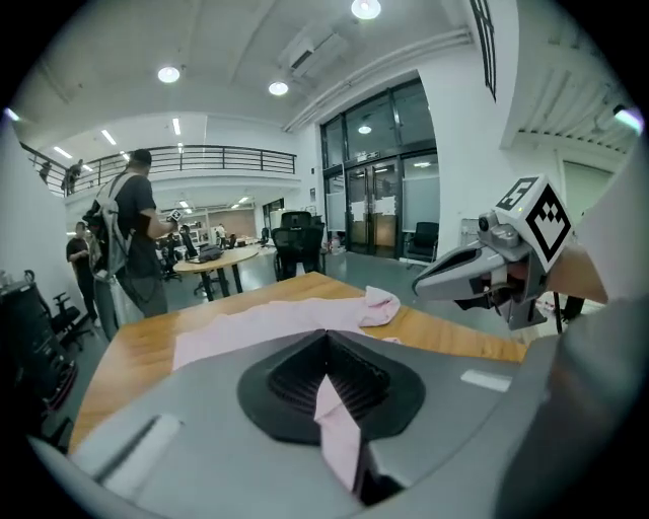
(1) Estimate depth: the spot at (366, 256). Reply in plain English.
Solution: The camera sees the spot at (366, 256) at a depth of 4.125 m.
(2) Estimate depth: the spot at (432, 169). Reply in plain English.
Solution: The camera sees the spot at (432, 169) at a depth of 2.632 m.
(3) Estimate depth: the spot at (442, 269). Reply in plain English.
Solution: The camera sees the spot at (442, 269) at a depth of 0.171 m.
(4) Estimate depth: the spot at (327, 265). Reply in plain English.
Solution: The camera sees the spot at (327, 265) at a depth of 3.735 m.
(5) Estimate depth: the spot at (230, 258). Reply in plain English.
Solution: The camera sees the spot at (230, 258) at a depth of 1.479 m.
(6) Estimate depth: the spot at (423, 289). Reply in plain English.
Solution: The camera sees the spot at (423, 289) at a depth of 0.151 m.
